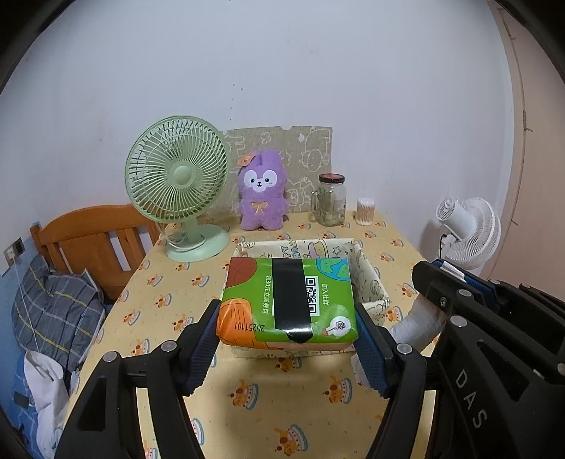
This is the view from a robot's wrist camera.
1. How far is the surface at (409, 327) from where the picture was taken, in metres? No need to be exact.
0.12 m
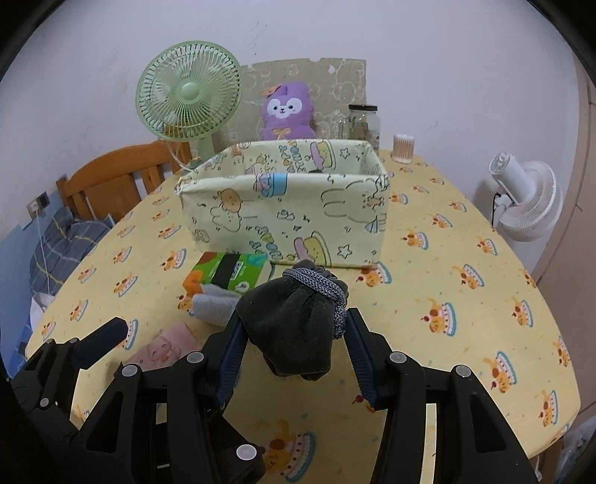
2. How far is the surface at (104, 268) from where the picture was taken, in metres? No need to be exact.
0.26 m
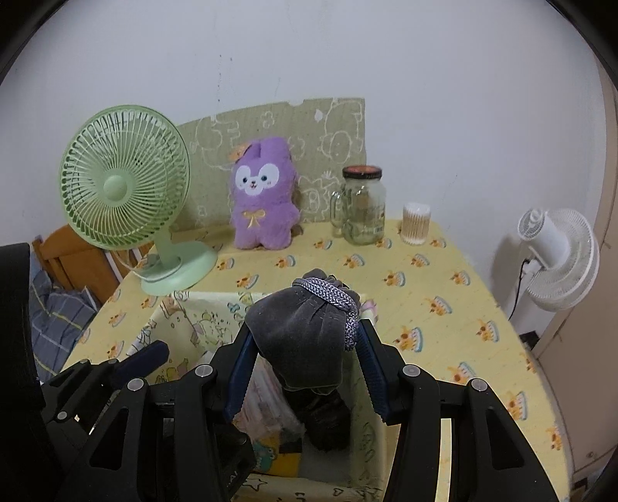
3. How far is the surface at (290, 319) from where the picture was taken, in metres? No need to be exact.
0.10 m
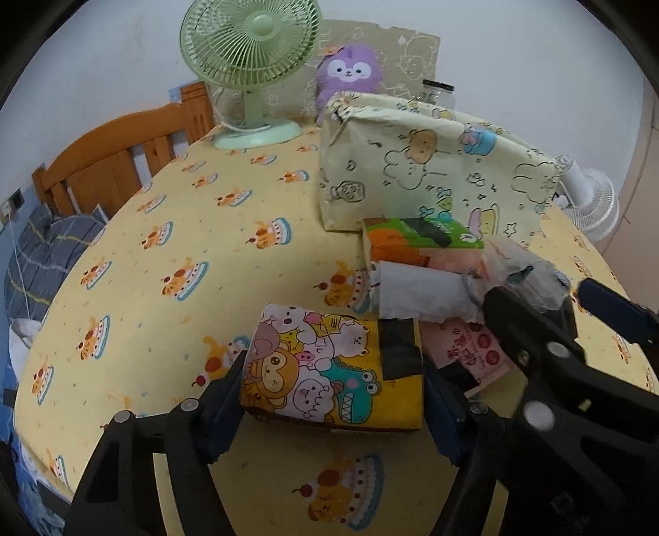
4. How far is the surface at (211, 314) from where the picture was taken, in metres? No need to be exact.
0.14 m
